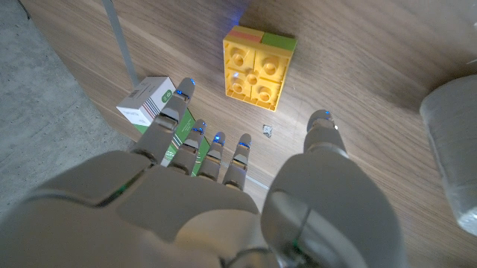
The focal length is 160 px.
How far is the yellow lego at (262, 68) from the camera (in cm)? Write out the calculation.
Physical span ≈ 6.2 cm
Endpoints: (224, 57), (285, 75)
Span in the image = sqrt((285 - 224)^2 + (75 - 57)^2) = 64 px
Distance = focal length * physical span / span in the image = 160 * 6.2 / 64 = 15.5 cm
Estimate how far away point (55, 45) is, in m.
0.35
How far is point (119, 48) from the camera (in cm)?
27.4
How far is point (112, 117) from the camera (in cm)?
55.9
